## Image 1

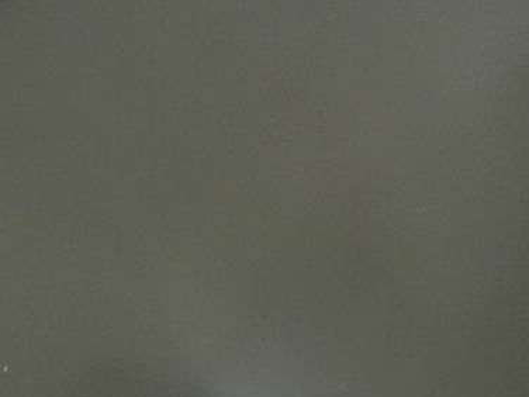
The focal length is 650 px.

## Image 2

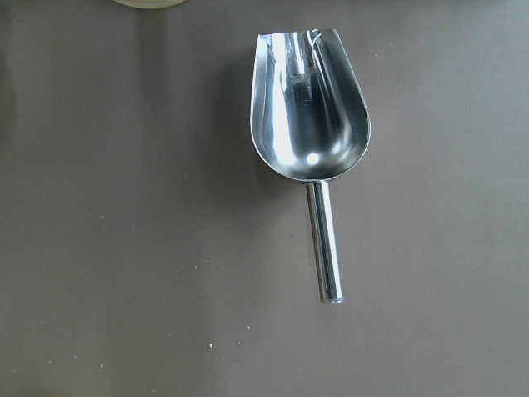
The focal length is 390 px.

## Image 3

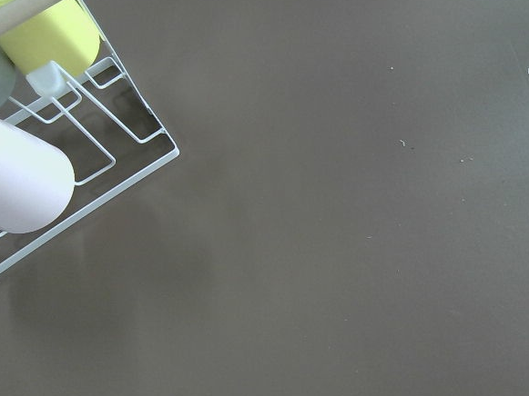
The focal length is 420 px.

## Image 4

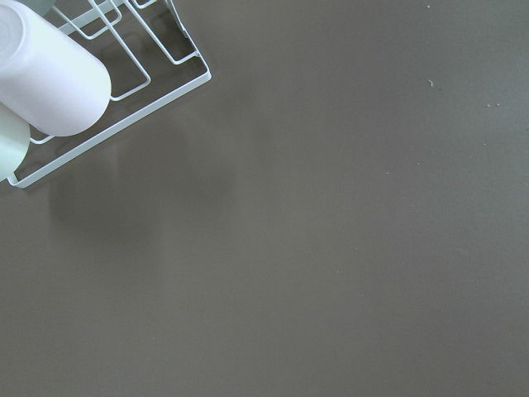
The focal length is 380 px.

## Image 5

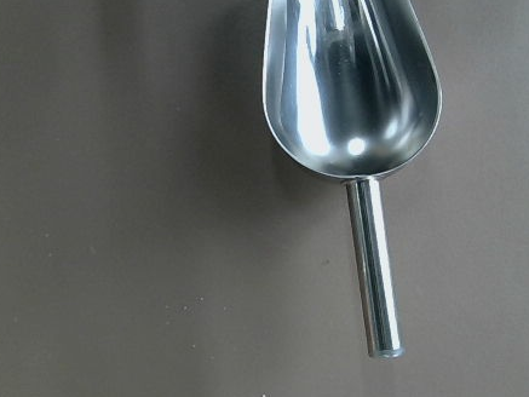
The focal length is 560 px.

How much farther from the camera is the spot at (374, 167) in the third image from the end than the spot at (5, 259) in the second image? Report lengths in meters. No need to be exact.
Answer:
0.08
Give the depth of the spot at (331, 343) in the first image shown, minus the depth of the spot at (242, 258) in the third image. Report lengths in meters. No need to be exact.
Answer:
-0.07
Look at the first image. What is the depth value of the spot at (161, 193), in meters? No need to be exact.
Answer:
0.35
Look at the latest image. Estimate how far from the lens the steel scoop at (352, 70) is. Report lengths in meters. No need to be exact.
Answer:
0.32
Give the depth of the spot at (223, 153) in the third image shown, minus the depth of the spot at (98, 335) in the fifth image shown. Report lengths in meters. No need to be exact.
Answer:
0.09
